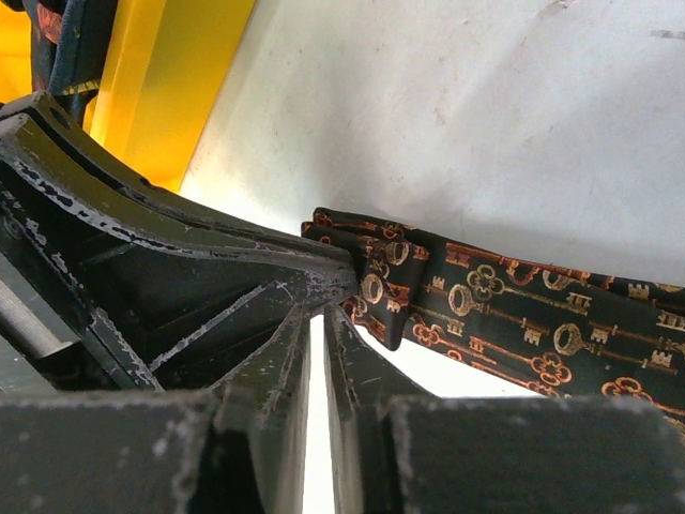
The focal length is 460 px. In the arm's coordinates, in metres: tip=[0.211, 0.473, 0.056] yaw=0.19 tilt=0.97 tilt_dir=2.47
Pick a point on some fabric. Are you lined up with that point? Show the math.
Fabric: at (573, 332)
Going straight down, the gripper lands at: (398, 284)
Gap right in the image ≈ 0.066 m
Gap up in the image ≈ 0.000 m
Image right, in the arm's axes = (cos(yaw), sin(yaw)) = (cos(0.19), sin(0.19)) = (0.982, 0.189)
Image up, in the arm's axes = (-sin(yaw), cos(yaw)) = (-0.189, 0.982)
Move = gap right * image right + gap up * image up = 0.066 * (0.982, 0.189) + 0.000 * (-0.189, 0.982) = (0.065, 0.012) m
Target = tip + move = (0.211, 0.473) + (0.065, 0.012) = (0.276, 0.485) m
Distance to move = sqrt(0.065^2 + 0.012^2) = 0.066 m
Lined up (within 0.02 m)? 0.066 >= 0.02, so no
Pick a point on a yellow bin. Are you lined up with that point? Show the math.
Yellow bin: at (176, 36)
Going straight down, the gripper lands at: (398, 284)
Gap right in the image ≈ -0.079 m
Gap up in the image ≈ 0.099 m
Image right, in the arm's axes = (cos(yaw), sin(yaw)) = (cos(0.19), sin(0.19)) = (0.982, 0.189)
Image up, in the arm's axes = (-sin(yaw), cos(yaw)) = (-0.189, 0.982)
Move = gap right * image right + gap up * image up = -0.079 * (0.982, 0.189) + 0.099 * (-0.189, 0.982) = (-0.096, 0.082) m
Target = tip + move = (0.211, 0.473) + (-0.096, 0.082) = (0.115, 0.555) m
Distance to move = sqrt((-0.096)^2 + 0.082^2) = 0.126 m
Lined up (within 0.02 m)? 0.126 >= 0.02, so no
